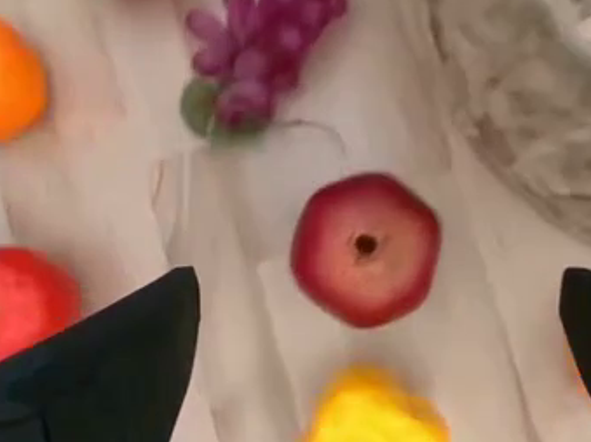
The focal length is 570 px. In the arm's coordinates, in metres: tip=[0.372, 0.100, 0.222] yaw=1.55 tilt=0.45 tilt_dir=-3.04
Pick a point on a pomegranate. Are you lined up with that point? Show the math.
Pomegranate: pixel (366, 247)
Going straight down, the gripper lands at: (383, 259)
Gap right in the picture ~ -0.007 m
Gap up in the picture ~ 0.006 m
Picture right, in the arm's axes = (cos(yaw), sin(yaw)) = (cos(1.55), sin(1.55)) = (0.021, 1.000)
Picture up, in the arm's axes = (-sin(yaw), cos(yaw)) = (-1.000, 0.021)
Move = gap right * picture right + gap up * picture up = -0.007 * (0.021, 1.000) + 0.006 * (-1.000, 0.021) = (-0.006, -0.007) m
New position = tip + move = (0.372, 0.100) + (-0.006, -0.007) = (0.366, 0.093) m
Distance to move = sqrt((-0.006)**2 + (-0.007)**2) = 0.009 m
Lined up (within 0.02 m)? 0.009 < 0.02, so yes
